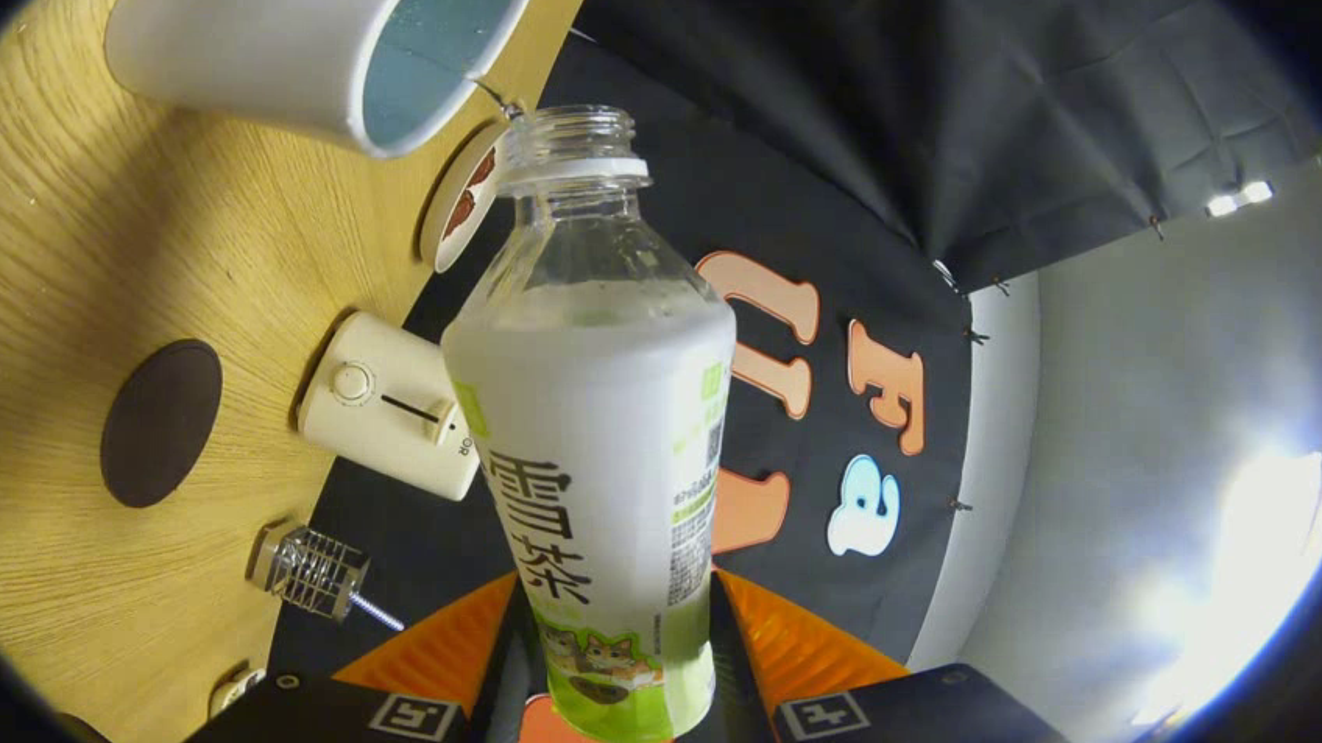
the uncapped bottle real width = 5 cm
